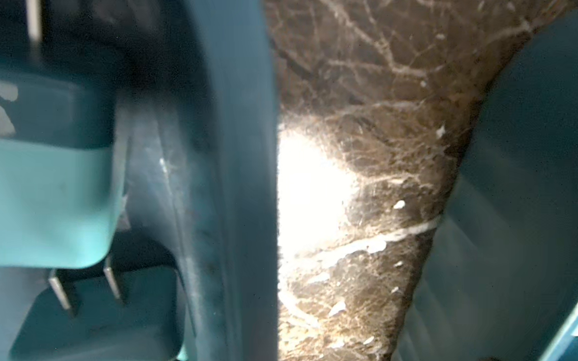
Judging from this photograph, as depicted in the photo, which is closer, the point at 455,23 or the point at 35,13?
the point at 35,13

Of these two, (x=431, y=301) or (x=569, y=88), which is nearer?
(x=569, y=88)

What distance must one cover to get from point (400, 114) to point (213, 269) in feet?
0.272

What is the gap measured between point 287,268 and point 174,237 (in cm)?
4.4

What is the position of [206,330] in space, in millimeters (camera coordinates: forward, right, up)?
(138, -32, -57)

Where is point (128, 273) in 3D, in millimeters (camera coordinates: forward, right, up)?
(113, -50, -28)

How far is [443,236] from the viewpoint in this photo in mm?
129

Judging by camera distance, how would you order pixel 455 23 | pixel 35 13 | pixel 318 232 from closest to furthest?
pixel 35 13
pixel 455 23
pixel 318 232

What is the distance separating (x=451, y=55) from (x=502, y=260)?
0.208 feet

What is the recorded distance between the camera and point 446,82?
10.5 cm

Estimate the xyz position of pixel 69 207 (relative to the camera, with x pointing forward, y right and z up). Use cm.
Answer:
(7.4, -4.5, -0.5)

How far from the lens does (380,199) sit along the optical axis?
0.407 feet

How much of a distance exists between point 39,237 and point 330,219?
0.275 ft

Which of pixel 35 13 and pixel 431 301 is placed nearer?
pixel 35 13

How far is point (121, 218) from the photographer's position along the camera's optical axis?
0.110 metres

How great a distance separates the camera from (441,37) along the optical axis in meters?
0.098

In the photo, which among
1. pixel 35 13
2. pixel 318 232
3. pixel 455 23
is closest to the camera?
pixel 35 13

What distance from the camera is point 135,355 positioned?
99 millimetres

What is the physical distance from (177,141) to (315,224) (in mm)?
55

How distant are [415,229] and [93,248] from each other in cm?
11.2

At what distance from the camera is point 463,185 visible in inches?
4.62

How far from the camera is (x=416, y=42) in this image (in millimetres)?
98

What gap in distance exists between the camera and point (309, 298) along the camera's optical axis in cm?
14.4
